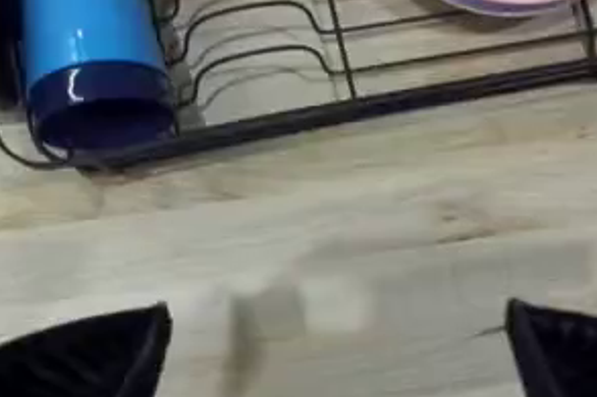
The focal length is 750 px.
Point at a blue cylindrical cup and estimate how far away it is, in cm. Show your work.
Pixel: (90, 47)
Endpoints: (21, 28), (147, 7)
Apparent size = sqrt((147 - 21)^2 + (28 - 7)^2) = 128 px
Physical size: about 6.5 cm
Distance = focal length * physical size / apparent size = 750 * 6.5 / 128 = 38.1 cm
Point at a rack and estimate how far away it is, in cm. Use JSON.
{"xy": [308, 39], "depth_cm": 47.3}
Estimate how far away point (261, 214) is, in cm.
45.9
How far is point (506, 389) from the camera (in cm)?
45.8
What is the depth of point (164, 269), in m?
0.451
